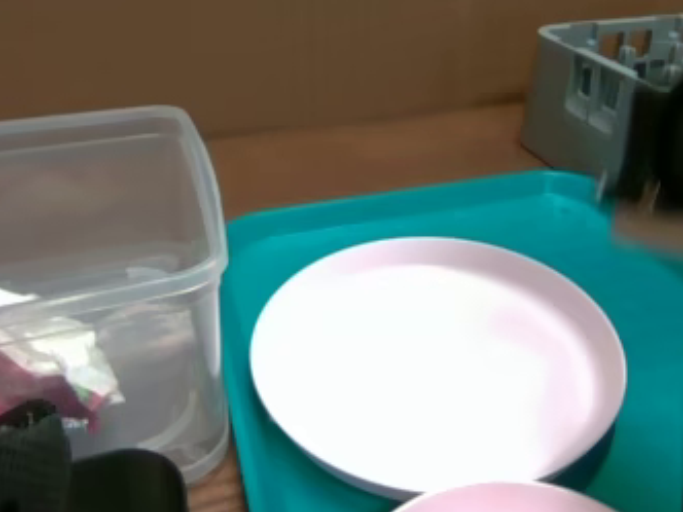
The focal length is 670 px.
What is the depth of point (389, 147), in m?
0.598
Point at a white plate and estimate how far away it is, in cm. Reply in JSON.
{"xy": [441, 362], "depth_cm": 35.2}
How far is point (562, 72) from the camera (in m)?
0.547
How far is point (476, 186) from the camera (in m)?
0.505
